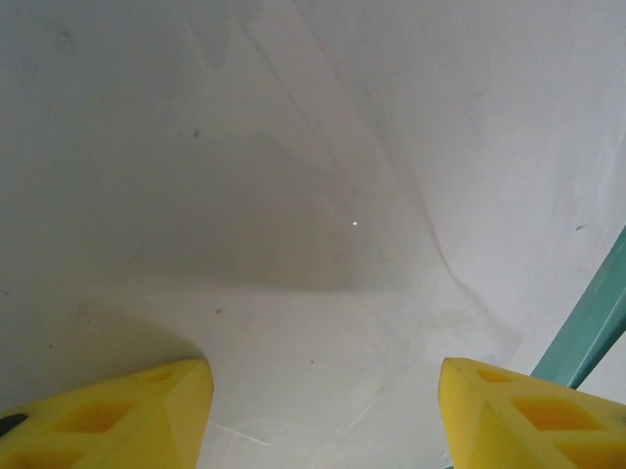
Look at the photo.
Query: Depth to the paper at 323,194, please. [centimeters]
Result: around 8.6 centimeters
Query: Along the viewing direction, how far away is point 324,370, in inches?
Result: around 4.3 inches
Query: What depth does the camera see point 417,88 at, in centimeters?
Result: around 8.6 centimeters
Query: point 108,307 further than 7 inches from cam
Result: no
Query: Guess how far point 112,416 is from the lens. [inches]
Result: around 2.8 inches
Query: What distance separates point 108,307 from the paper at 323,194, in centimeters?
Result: around 5.0 centimeters
